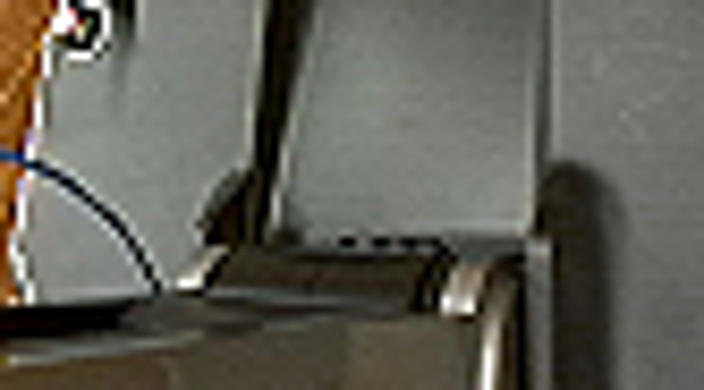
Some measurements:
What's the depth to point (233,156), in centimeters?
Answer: 53.6 cm
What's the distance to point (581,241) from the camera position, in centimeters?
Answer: 41.8 cm
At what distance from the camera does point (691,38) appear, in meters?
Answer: 0.430 m
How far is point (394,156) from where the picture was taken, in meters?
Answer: 0.524 m
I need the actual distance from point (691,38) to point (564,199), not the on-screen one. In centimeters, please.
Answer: 10.7 cm
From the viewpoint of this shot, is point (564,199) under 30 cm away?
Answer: No
